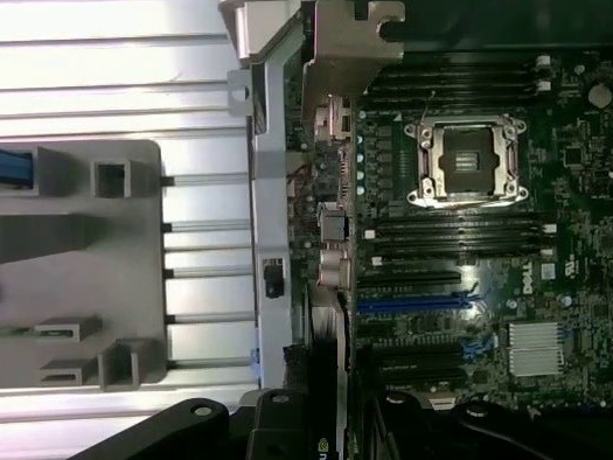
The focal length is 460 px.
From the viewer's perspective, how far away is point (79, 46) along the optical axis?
388mm

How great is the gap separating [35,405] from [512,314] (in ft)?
1.366

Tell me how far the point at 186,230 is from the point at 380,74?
209mm

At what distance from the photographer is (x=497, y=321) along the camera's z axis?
0.386 m

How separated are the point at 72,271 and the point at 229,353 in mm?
150

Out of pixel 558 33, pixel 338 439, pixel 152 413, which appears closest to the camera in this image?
pixel 338 439

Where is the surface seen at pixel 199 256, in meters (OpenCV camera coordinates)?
(-0.093, 0.023, 0.398)

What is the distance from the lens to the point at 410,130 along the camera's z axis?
1.233 feet

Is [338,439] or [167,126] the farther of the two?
[167,126]

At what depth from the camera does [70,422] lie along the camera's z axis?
39.9cm

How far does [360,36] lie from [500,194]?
0.296 m

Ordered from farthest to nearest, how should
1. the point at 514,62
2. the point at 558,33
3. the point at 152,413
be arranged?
the point at 152,413 > the point at 514,62 > the point at 558,33

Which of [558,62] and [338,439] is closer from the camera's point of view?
[338,439]

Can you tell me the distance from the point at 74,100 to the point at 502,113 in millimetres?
362

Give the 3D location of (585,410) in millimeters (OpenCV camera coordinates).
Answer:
(239, 154, 389)

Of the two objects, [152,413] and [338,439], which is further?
[152,413]

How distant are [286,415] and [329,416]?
0.043m

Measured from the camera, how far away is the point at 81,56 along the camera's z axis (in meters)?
0.388

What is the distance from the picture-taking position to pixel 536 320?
1.263 ft

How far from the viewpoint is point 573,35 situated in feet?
1.144

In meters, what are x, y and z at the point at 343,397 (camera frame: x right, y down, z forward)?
(0.011, 0.050, 0.137)

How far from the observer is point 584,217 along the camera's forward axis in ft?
1.256

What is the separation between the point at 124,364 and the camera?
0.376 m
